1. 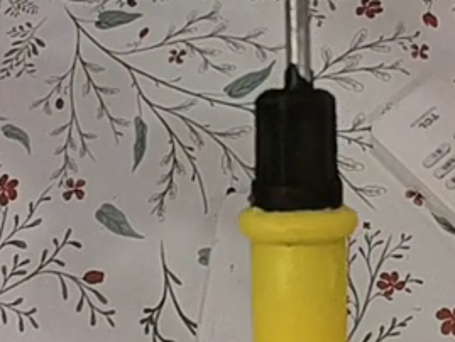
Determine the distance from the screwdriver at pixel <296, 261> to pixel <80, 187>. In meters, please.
Just about 0.254 m.
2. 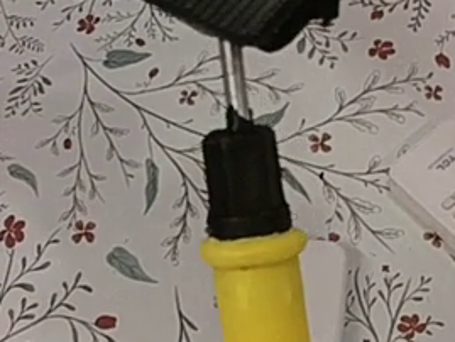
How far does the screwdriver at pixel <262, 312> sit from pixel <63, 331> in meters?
roughly 0.218 m
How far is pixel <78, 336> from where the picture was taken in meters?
0.282 m, roughly.
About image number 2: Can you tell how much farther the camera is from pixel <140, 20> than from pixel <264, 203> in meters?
About 0.297 m further away.
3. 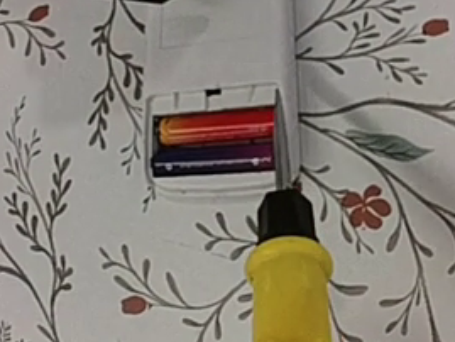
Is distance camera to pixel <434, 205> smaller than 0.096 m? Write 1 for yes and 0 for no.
0
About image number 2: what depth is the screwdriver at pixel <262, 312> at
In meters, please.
I'd estimate 0.095 m.
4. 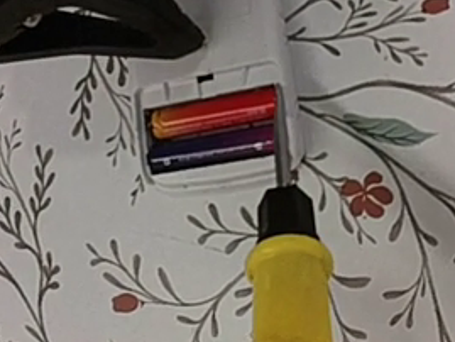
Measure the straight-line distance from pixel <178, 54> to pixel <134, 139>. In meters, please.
0.040 m
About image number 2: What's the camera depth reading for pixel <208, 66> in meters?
Depth: 0.360 m.
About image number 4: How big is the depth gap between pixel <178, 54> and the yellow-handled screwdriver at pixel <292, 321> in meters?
I'd say 0.077 m.
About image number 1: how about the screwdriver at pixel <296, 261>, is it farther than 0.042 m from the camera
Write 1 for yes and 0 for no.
1
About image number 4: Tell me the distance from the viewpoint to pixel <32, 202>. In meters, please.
Approximately 0.215 m.
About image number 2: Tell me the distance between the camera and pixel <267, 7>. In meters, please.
About 0.092 m.
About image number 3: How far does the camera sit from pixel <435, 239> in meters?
Pixel <435, 239> sits about 0.178 m away.
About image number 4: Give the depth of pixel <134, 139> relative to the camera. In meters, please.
About 0.204 m.
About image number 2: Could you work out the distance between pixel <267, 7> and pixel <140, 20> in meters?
The distance is about 0.318 m.
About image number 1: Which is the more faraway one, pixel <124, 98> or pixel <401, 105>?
Pixel <124, 98>.
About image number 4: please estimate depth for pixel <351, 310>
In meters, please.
Somewhere near 0.177 m.
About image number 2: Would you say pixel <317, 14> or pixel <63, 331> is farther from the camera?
Looks like pixel <63, 331>.
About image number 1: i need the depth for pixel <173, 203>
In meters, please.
About 0.306 m.
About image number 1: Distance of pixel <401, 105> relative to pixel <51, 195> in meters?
About 0.200 m, straight-line.
